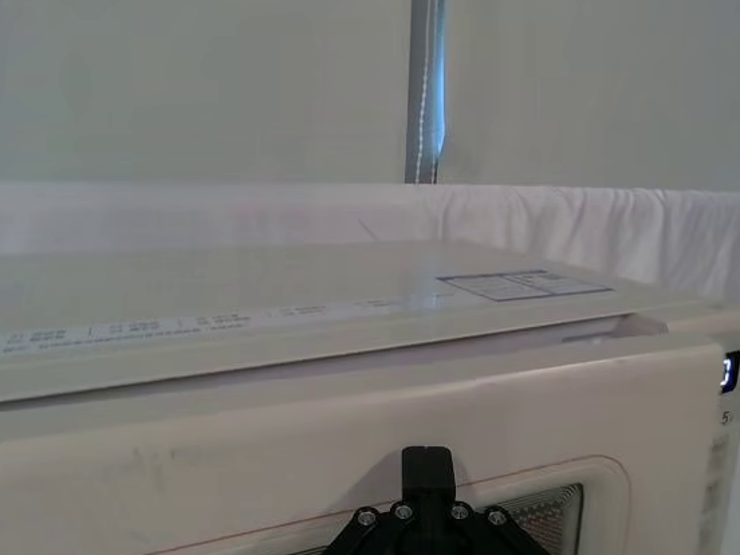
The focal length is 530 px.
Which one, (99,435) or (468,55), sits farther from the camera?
(468,55)

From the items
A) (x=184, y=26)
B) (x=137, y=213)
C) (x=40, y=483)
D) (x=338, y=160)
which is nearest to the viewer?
(x=40, y=483)

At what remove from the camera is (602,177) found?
0.956 m

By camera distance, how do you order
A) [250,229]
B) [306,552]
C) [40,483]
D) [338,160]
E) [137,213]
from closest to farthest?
[40,483] → [306,552] → [137,213] → [250,229] → [338,160]

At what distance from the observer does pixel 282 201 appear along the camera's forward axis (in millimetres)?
516

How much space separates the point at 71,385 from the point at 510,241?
53.4cm

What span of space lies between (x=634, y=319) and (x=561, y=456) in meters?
0.105

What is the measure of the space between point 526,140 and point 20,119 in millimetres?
723

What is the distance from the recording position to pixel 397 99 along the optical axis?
80.2 centimetres

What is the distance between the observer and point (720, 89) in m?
1.012

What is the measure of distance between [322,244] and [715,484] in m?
0.361

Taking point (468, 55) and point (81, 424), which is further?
point (468, 55)

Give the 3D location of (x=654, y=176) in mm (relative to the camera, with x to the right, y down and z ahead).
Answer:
(549, -196, 995)

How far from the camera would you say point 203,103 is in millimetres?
706

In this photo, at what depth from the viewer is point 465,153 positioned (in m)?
0.857

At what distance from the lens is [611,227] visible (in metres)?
0.700

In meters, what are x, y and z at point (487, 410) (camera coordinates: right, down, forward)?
(0.041, 0.047, 0.185)

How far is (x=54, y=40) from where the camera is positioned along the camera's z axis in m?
0.628

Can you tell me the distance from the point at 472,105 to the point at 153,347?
2.462 feet

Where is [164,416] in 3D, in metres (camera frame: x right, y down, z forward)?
(-0.062, 0.042, 0.163)

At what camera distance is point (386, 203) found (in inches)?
22.01

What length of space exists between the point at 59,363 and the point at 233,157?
586 mm
